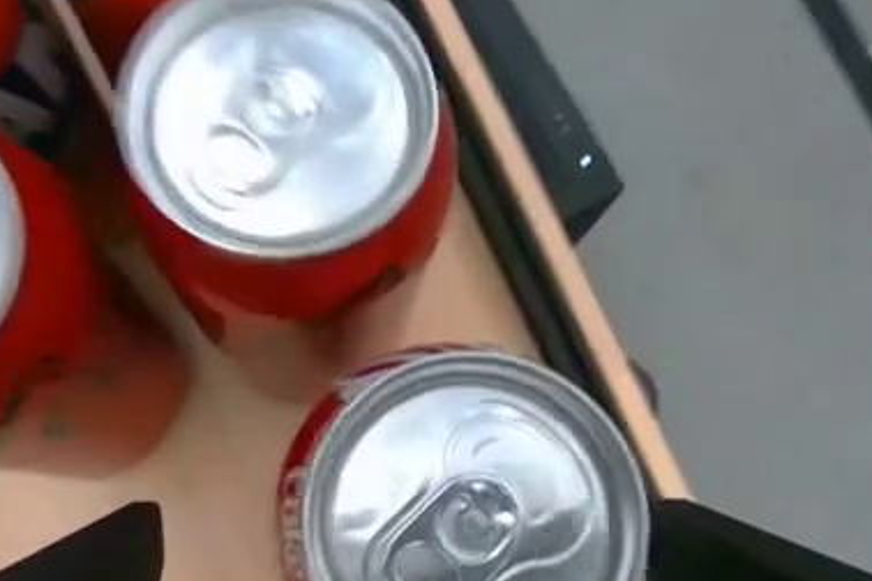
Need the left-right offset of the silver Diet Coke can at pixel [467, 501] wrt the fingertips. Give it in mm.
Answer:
8 mm right
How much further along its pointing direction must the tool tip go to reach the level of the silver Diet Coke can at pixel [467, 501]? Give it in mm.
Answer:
10 mm
